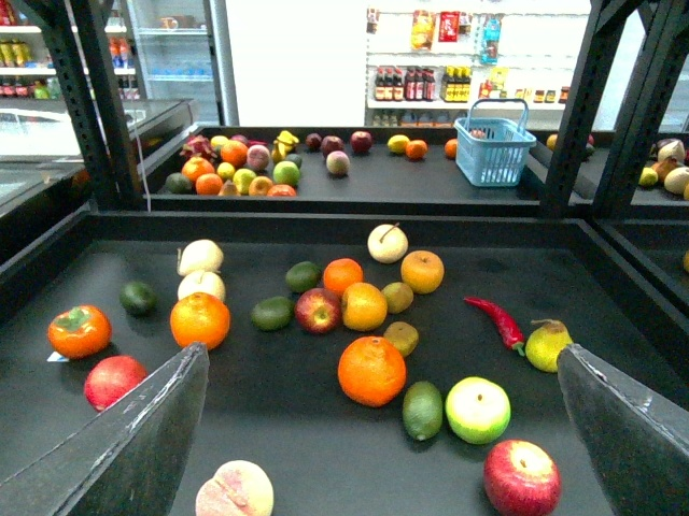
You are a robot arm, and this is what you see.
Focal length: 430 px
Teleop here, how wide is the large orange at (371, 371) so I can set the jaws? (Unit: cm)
Roughly 9.6 cm.
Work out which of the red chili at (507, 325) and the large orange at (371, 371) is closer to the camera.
The large orange.
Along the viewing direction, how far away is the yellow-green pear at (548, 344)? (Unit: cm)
Roughly 64.7 cm.
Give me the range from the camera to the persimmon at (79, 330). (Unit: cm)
Roughly 66.4 cm.
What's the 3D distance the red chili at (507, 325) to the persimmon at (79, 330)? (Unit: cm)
Roughly 69.7 cm.
